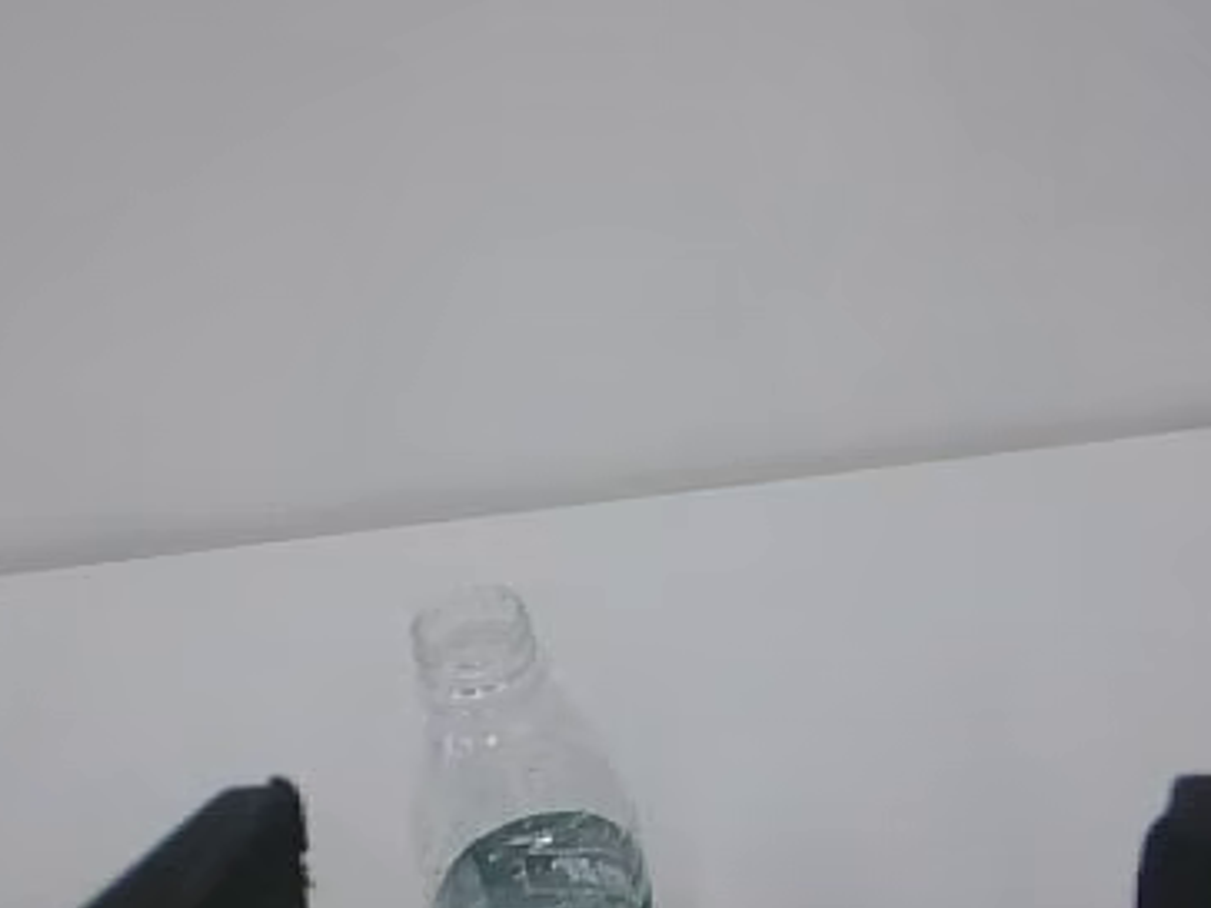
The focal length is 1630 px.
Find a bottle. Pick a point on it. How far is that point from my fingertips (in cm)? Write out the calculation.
Where the fingertips would meet: at (707, 837), depth ≈ 12.1 cm
Bottle: at (540, 903), depth ≈ 41.2 cm
Forward = object depth - fingertip depth = 41.2 - 12.1 = 29.1 cm
Right of the fingertips ≈ -4.5 cm
Down from the fingertips ≈ 7.7 cm
Straight-line distance = √(forward² + right² + down²) = √(29.1² + (-4.5)² + 7.7²) = 30.4 cm
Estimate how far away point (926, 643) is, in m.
0.627
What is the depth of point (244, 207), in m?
0.660
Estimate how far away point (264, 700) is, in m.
0.646
